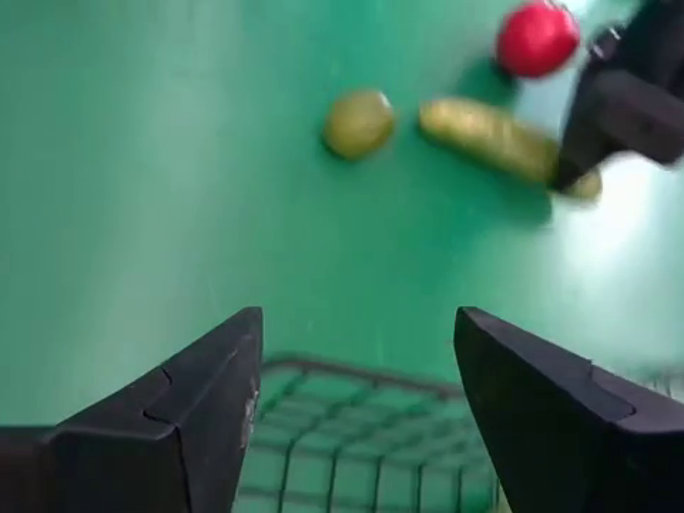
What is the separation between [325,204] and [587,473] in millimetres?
281

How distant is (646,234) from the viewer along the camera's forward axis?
17.36 inches

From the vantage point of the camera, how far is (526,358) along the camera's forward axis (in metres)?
0.079

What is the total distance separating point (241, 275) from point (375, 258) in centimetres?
9.7

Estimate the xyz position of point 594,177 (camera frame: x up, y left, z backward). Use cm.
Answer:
(6.4, -20.4, -37.8)

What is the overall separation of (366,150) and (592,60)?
0.678 feet

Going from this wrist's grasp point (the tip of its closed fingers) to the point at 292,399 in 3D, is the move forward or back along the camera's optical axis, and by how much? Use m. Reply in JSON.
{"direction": "forward", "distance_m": 0.171}

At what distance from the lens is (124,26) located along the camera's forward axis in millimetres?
325

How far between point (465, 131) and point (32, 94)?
30.5 centimetres

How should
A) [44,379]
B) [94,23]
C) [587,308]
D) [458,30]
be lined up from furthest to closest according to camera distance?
[458,30] > [587,308] > [94,23] > [44,379]

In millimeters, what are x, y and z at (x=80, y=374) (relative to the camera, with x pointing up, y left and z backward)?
(-64, 142, -245)

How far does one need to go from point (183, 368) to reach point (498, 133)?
0.349 metres

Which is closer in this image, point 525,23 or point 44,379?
point 44,379

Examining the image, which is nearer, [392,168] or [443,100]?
[392,168]

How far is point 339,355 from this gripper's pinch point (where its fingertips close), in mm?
196

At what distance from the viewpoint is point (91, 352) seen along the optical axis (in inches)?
9.84

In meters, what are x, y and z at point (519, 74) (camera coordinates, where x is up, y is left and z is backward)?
(0.162, -0.158, -0.416)

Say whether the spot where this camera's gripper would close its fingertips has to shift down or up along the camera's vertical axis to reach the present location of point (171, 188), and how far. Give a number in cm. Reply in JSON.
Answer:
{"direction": "up", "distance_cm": 6.3}

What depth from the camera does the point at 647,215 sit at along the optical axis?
451 mm

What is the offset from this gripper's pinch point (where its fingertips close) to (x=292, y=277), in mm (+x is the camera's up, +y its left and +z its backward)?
(5, 40, -197)

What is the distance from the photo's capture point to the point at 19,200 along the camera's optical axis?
0.262 meters

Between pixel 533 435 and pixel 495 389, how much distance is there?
1.3cm

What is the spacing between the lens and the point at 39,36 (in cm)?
30.0

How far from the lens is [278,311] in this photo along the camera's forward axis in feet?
0.967

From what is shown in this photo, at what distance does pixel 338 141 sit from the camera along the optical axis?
0.327 m

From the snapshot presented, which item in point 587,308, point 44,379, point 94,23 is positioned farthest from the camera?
point 587,308

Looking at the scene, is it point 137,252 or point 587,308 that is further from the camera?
point 587,308
